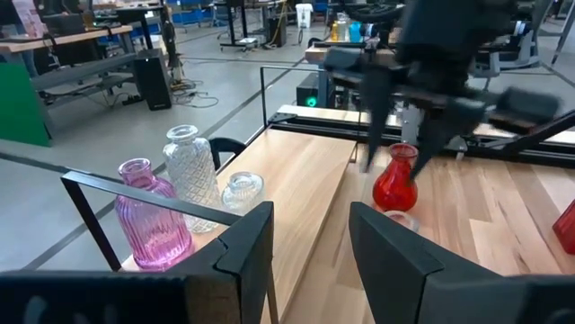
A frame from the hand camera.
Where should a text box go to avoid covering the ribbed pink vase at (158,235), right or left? Right
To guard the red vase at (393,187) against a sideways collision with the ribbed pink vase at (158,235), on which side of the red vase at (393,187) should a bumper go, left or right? Left
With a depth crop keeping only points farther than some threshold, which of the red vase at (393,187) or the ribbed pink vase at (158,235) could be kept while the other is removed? The red vase
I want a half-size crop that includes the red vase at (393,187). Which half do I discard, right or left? Left
